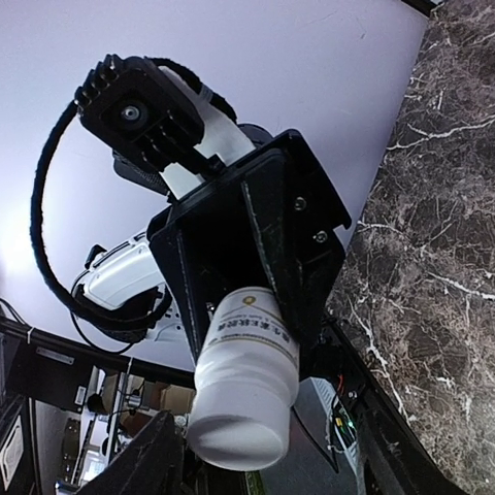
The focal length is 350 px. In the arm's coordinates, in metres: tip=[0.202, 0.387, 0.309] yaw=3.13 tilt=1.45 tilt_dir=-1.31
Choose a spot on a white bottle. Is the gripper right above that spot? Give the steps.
White bottle: at (246, 370)
Where the gripper would land: (269, 427)
Offset right in the picture ≈ 0.009 m (as if seen from straight overhead; perspective puts the point's pixel left of the landing spot)
Offset up in the picture ≈ 0.013 m
Picture right, in the arm's axes = (cos(yaw), sin(yaw)) = (cos(3.13), sin(3.13)) = (-1.000, 0.012)
Picture up, in the arm's axes = (-sin(yaw), cos(yaw)) = (-0.012, -1.000)
Move = offset right · picture right + offset up · picture up = 0.009 · (-1.000, 0.012) + 0.013 · (-0.012, -1.000) = (-0.009, -0.013) m
New position = tip + move = (0.202, 0.387) + (-0.009, -0.013) = (0.193, 0.374) m
Distance to move = √((-0.009)² + (-0.013)²) = 0.016 m
Lined up (within 0.02 m)? 0.016 < 0.02, so yes
